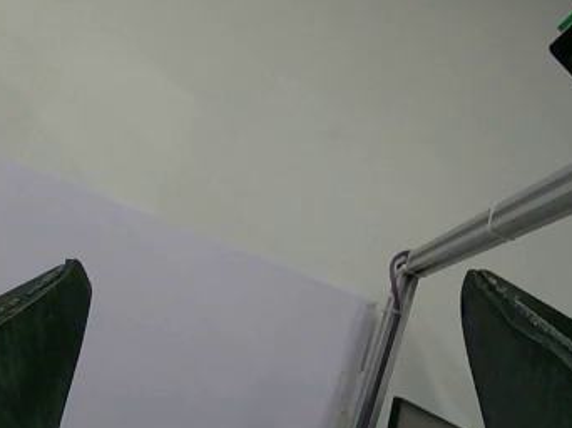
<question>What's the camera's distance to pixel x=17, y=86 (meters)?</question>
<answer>It's about 1.051 m away.</answer>
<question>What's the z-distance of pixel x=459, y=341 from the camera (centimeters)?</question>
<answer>Its depth is about 111.0 cm.</answer>
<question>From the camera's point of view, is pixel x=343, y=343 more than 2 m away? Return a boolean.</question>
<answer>False</answer>
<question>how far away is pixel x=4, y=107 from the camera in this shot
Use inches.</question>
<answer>The camera is 40.8 in from pixel x=4, y=107.</answer>
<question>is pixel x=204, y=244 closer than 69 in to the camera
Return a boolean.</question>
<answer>True</answer>
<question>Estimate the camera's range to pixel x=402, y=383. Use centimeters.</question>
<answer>The camera is 106.8 cm from pixel x=402, y=383.</answer>
